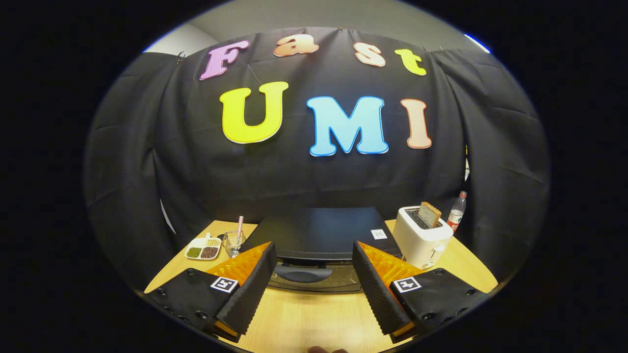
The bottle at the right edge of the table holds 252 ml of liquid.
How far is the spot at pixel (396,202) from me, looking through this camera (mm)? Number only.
729

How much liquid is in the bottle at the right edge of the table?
The bottle holds 252 ml of liquid.

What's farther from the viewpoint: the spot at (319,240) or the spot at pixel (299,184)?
spot at pixel (299,184)

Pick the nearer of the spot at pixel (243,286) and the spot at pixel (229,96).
spot at pixel (243,286)

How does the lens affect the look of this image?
It gives a round, curved fisheye view with black corners.

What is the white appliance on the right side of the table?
A toaster

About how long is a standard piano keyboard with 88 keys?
A standard 88-key piano keyboard is about 1.2 meters long.

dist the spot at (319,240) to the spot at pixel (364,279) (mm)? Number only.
215

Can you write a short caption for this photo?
A two-fingered gripper reaches over a wooden table in front of a black curtain decorated with colorful letters.

